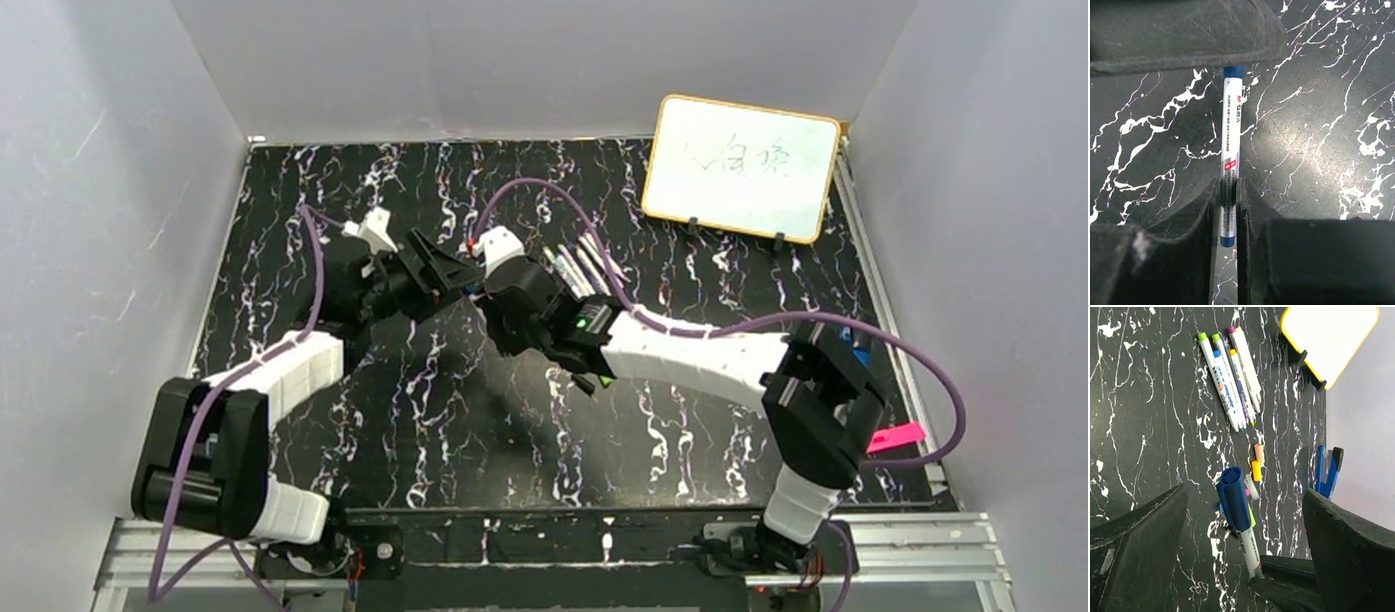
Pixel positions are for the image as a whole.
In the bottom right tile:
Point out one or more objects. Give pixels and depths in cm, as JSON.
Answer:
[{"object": "black marbled table", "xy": [1127, 420], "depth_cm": 22.3}, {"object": "blue cap", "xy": [1233, 501], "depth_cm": 13.2}, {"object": "whiteboard", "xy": [1329, 329], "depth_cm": 49.8}]

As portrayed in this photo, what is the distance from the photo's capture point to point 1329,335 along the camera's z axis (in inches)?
20.07

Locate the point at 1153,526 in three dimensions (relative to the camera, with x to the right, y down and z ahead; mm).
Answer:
(-34, 25, 97)

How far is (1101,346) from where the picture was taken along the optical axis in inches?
7.94

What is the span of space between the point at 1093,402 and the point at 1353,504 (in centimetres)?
74.9

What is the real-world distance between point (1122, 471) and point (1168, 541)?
13.1cm

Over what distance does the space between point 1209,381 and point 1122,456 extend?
0.144 meters

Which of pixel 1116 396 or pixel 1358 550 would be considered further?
pixel 1116 396

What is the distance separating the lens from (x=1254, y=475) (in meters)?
0.398

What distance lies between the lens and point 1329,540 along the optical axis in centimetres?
9.6

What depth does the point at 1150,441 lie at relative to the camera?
24.3 centimetres

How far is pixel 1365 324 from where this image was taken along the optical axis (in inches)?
22.81

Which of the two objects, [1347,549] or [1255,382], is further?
[1255,382]

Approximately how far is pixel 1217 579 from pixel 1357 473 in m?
0.574

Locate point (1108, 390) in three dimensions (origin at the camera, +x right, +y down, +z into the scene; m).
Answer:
(-0.109, -0.056, 0.207)

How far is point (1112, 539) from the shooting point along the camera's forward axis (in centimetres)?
7.3

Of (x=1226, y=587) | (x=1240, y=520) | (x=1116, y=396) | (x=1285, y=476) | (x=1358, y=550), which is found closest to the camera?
(x=1358, y=550)

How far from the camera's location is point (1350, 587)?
0.076 metres
